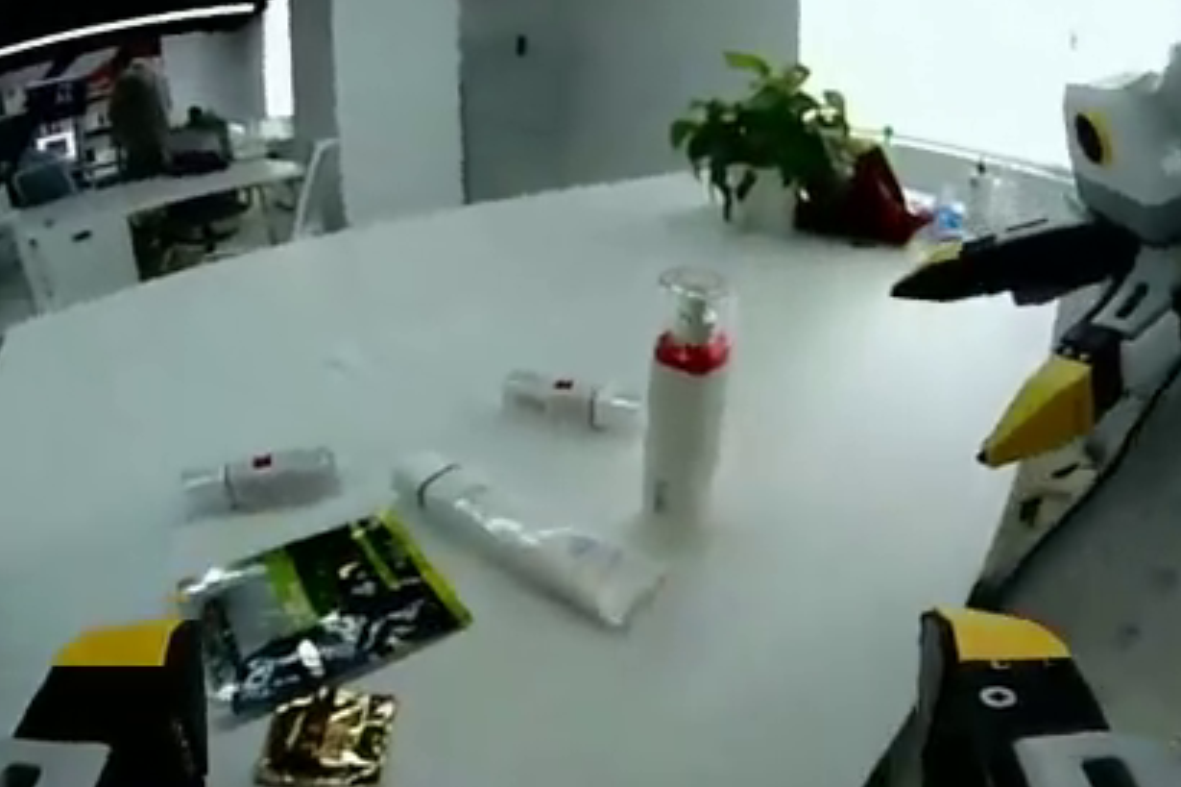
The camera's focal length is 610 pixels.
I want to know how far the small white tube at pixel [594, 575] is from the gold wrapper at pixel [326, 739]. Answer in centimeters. about 17.5 centimeters
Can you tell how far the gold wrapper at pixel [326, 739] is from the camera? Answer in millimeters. about 233 millimeters
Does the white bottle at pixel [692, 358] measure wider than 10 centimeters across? no
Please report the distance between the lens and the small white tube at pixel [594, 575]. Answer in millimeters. about 333 millimeters
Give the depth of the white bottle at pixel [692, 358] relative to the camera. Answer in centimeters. about 33.4 centimeters
